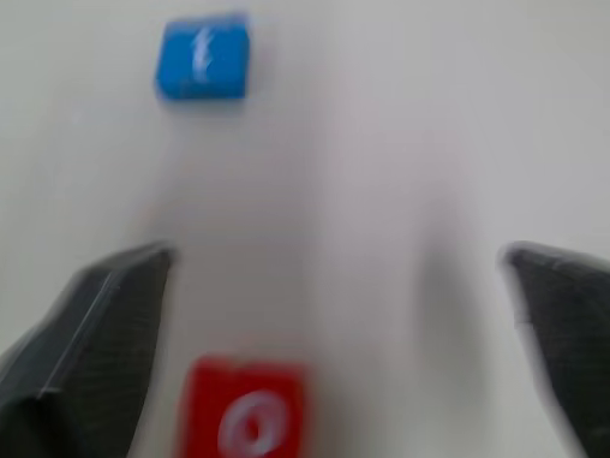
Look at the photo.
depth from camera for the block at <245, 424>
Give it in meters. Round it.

Roughly 0.10 meters.

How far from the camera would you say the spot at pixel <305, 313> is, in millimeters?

Roughly 131 millimeters.

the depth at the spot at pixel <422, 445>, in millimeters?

The depth is 114 millimeters.

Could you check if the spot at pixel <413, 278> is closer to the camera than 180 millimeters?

Yes.

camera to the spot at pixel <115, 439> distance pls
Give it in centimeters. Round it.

The camera is 7 centimeters from the spot at pixel <115, 439>.

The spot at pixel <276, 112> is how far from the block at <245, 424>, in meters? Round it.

Best guess: 0.10 meters.

